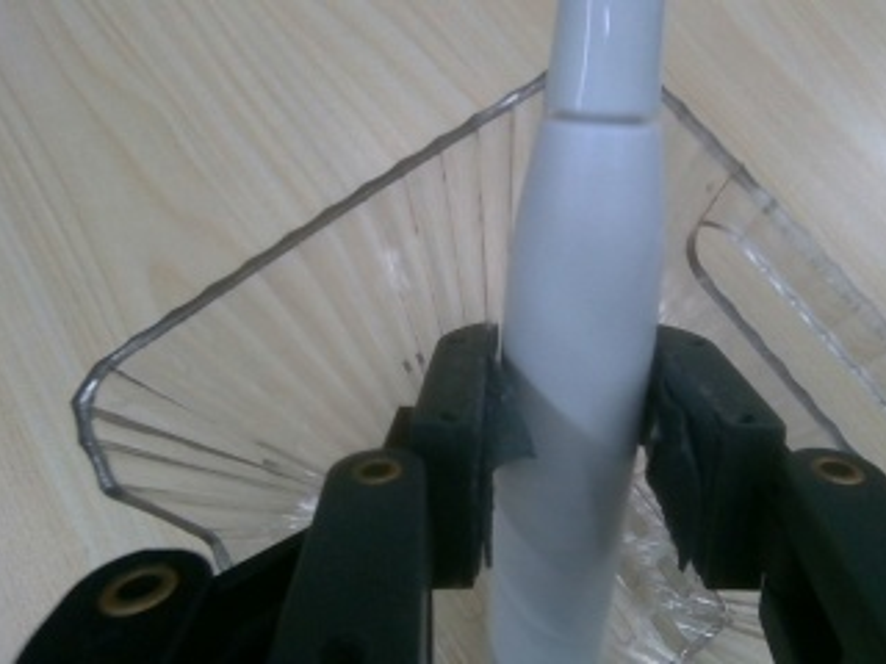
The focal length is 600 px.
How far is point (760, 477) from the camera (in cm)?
7.2
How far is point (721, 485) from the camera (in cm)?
7.3
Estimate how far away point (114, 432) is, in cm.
18.1
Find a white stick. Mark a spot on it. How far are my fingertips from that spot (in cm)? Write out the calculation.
Where the fingertips would meet: at (561, 366), depth ≈ 11.2 cm
White stick: at (585, 253), depth ≈ 8.3 cm
Ahead = object depth − fingertip depth = 8.3 − 11.2 = -2.9 cm
Right of the fingertips ≈ 0.1 cm
Down from the fingertips ≈ -1.7 cm
Total distance = √(ahead² + right² + down²) = √((-2.9)² + 0.1² + (-1.7)²) = 3.4 cm
